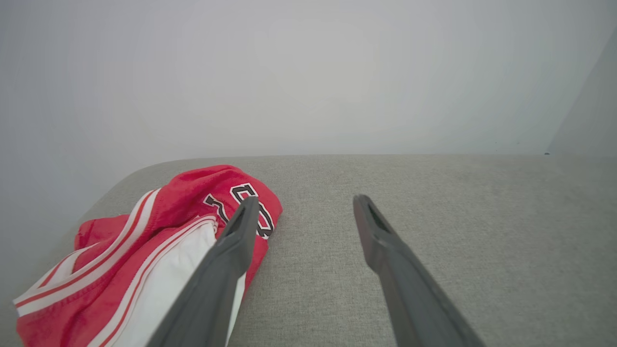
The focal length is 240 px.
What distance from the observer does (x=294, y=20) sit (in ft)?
1.38

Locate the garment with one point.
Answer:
[126, 260]

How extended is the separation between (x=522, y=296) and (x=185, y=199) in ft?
1.07

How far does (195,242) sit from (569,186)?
0.51 meters

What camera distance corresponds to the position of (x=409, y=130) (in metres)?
0.55

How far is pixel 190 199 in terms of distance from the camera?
0.793ft

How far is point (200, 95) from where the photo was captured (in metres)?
0.51

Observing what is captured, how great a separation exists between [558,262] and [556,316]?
66mm

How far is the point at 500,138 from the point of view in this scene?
57.3 centimetres

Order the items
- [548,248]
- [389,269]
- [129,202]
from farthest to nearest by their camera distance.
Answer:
1. [129,202]
2. [548,248]
3. [389,269]

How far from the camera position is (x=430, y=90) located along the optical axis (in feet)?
1.64

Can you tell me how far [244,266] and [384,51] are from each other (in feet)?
1.58

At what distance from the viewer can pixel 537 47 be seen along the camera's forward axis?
473 mm

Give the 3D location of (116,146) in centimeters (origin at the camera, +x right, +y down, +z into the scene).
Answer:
(-46.6, -4.8, 57.3)

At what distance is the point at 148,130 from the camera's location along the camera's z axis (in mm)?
556

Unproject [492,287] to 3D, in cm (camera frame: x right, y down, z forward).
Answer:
(16.9, 11.0, 21.0)

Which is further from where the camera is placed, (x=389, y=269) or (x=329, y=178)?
(x=329, y=178)

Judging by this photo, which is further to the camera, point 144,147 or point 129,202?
point 144,147
